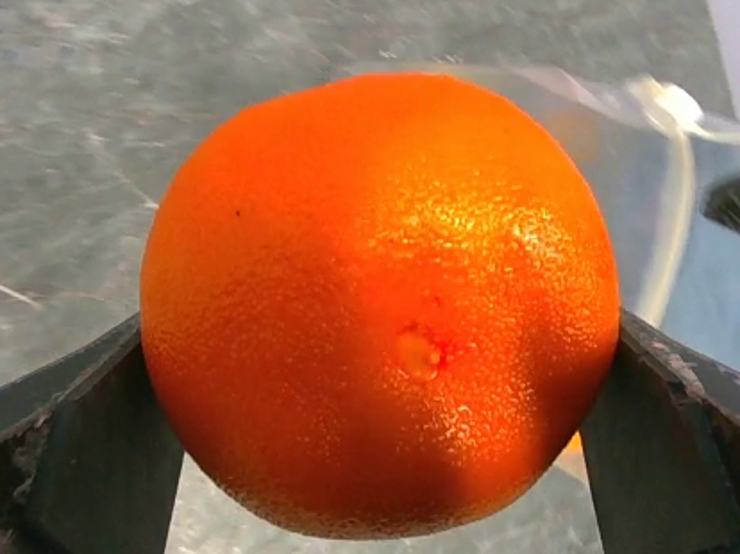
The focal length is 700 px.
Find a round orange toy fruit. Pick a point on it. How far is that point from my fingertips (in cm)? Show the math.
Where the fingertips would meet: at (382, 300), depth: about 14.9 cm
Round orange toy fruit: at (379, 299), depth: about 9.3 cm
Forward = object depth - fingertip depth = 9.3 - 14.9 = -5.6 cm
Right of the fingertips: about 0.1 cm
Down from the fingertips: about -0.7 cm
Distance = sqrt(forward^2 + right^2 + down^2) = sqrt((-5.6)^2 + 0.1^2 + (-0.7)^2) = 5.6 cm
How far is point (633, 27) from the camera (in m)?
0.670
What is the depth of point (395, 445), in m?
0.094
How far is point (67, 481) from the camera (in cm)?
8.2
